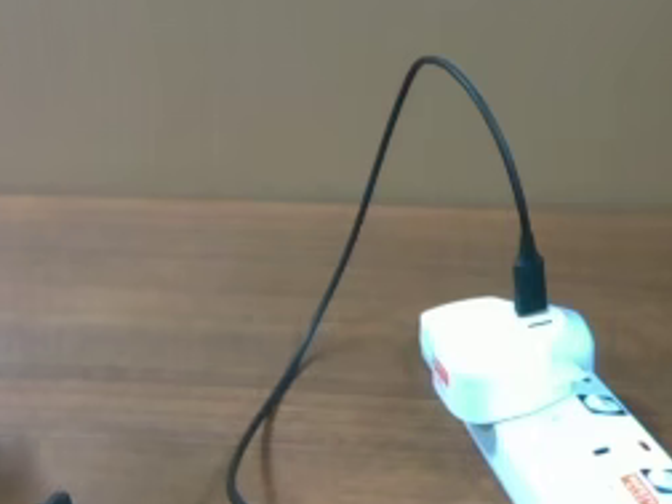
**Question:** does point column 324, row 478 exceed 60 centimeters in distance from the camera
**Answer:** no

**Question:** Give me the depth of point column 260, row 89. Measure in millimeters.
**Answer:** approx. 644 millimeters

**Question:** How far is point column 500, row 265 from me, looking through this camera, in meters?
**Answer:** approx. 0.555 meters

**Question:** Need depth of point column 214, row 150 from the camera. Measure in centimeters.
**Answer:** approx. 67.5 centimeters

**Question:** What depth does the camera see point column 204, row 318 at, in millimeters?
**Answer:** approx. 527 millimeters

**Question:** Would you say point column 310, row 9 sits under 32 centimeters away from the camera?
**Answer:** no

